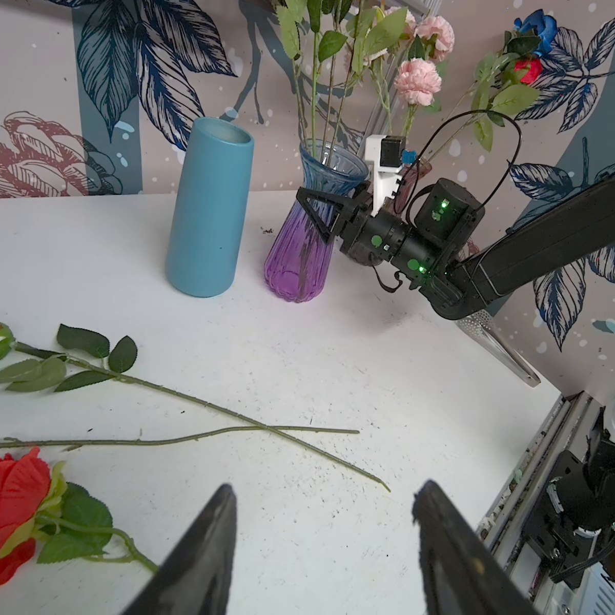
Making a collage where they overlap and the real depth order is kept, which of the plain blue vase or the red rose @ 1,490 goes behind?

the plain blue vase

From the camera's view, which way should the red rose @ 1,490 not be slid if it is meant to get closer to the plain blue vase sideways: left or right?

left

Sweeping your eyes right to left across the picture, which one do you see second, the plain blue vase or the red rose @ 1,490?

the red rose

Raising the minimum range of a depth filter until one of the plain blue vase or the red rose @ 1,490 is dropped, which goes first?

the red rose

Sorting by position in the frame with the highest in the image listed first, which of the plain blue vase or the red rose @ 1,490 comes first?

the plain blue vase

